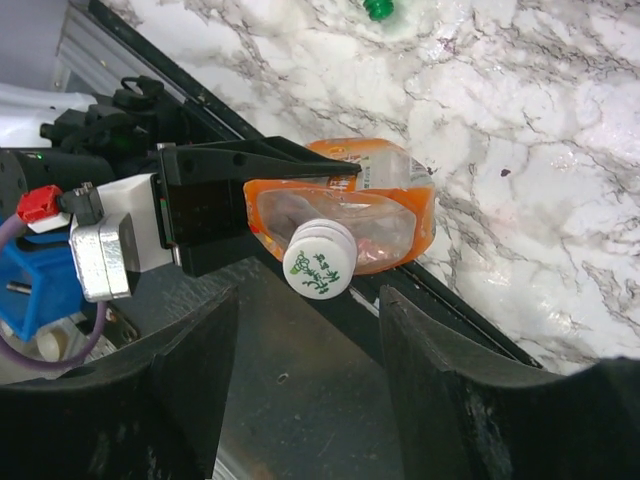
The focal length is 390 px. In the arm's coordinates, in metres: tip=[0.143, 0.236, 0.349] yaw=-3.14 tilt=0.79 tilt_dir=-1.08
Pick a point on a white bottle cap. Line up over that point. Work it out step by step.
White bottle cap: at (321, 255)
Where the gripper would land: (325, 283)
Offset right in the image ~ -0.001 m
Offset up in the image ~ 0.012 m
Image right, in the arm's axes = (cos(yaw), sin(yaw)) = (cos(-3.14), sin(-3.14)) = (-1.000, -0.002)
Image up, in the arm's axes = (-sin(yaw), cos(yaw)) = (0.002, -1.000)
Move = offset right * image right + offset up * image up = -0.001 * (-1.000, -0.002) + 0.012 * (0.002, -1.000) = (0.001, -0.012) m
Target = tip + move = (0.143, 0.236) + (0.001, -0.012) = (0.144, 0.224) m
Length of the move = sqrt(0.001**2 + (-0.012)**2) = 0.012 m
Lined up before the move (within 0.02 m)? 0.012 < 0.02, so yes
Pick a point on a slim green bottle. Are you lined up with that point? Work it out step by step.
Slim green bottle: at (376, 15)
Where the gripper would land: (325, 283)
Offset right in the image ~ -0.072 m, ignoring height (the point only appears right of the landing spot because of the viewpoint)
Offset up in the image ~ 0.202 m
Image right, in the arm's axes = (cos(yaw), sin(yaw)) = (cos(-3.14), sin(-3.14)) = (-1.000, -0.002)
Image up, in the arm's axes = (-sin(yaw), cos(yaw)) = (0.002, -1.000)
Move = offset right * image right + offset up * image up = -0.072 * (-1.000, -0.002) + 0.202 * (0.002, -1.000) = (0.072, -0.202) m
Target = tip + move = (0.143, 0.236) + (0.072, -0.202) = (0.215, 0.034) m
Length of the move = sqrt(0.072**2 + (-0.202)**2) = 0.214 m
Lined up (within 0.02 m)? 0.214 >= 0.02, so no
